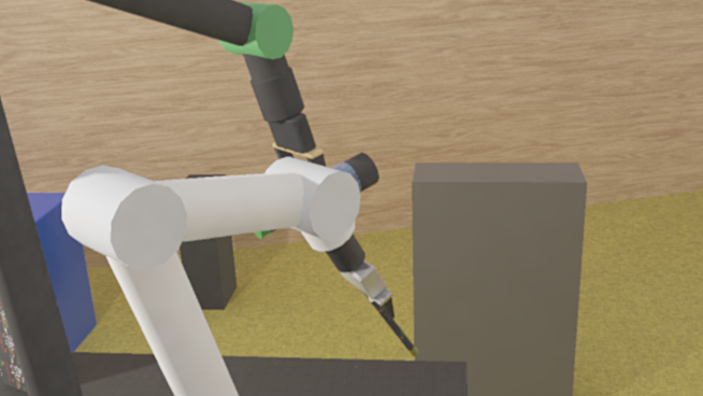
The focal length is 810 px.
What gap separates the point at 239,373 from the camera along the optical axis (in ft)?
4.787

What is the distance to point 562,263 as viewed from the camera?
2308mm

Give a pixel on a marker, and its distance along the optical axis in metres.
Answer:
(395, 328), 1.269 metres

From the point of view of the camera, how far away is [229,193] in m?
0.951

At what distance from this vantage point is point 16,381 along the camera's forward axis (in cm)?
143.8

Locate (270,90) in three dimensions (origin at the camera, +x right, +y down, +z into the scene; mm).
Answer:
(-124, -163, 1245)

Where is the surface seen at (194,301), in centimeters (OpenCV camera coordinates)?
(-18.3, 12.0, 94.3)

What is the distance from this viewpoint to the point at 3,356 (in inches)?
56.41

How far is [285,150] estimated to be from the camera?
133.4 centimetres

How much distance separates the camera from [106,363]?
1.514m

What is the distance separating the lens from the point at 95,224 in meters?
0.838
